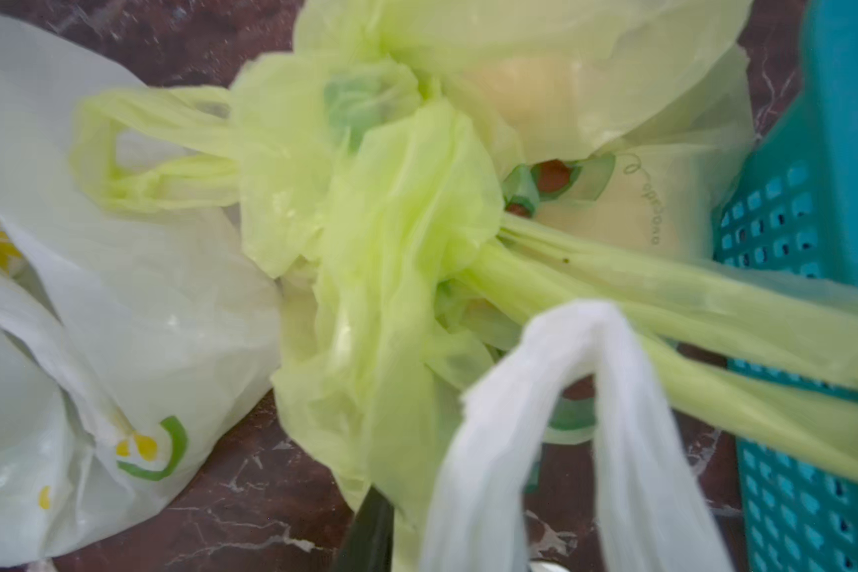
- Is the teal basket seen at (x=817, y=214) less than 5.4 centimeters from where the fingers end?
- Nope
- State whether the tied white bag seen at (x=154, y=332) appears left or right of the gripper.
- Left
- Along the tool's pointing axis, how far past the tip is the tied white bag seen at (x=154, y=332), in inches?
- 1.7 inches
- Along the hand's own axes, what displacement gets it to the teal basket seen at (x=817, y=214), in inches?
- 4.3 inches right; 2.5 inches up; 1.3 inches forward
